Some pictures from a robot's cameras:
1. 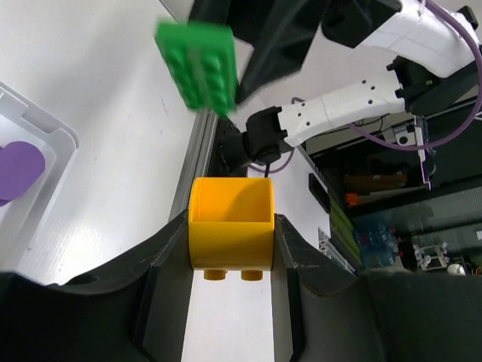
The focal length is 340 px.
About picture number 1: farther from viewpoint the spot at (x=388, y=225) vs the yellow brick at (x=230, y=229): spot at (x=388, y=225)
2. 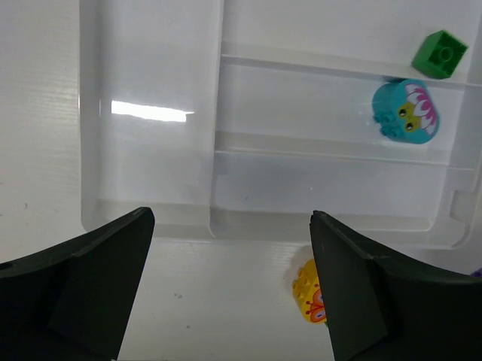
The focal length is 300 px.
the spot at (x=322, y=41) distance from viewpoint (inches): 11.0
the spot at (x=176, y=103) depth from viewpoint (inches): 10.9
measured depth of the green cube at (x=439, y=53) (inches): 10.8
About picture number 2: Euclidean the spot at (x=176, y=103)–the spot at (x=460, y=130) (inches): 11.7
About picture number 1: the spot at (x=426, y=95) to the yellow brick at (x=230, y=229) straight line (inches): 18.0
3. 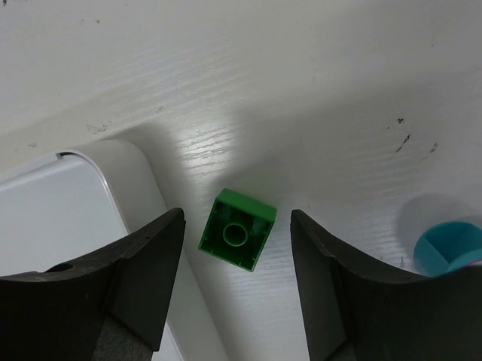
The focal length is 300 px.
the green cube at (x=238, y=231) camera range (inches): 6.1
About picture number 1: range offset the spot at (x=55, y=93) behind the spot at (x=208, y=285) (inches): 13.0
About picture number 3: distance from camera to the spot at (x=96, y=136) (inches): 6.9
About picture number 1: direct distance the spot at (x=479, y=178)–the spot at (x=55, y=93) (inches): 158.5
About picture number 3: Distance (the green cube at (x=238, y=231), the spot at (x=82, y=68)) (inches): 5.0
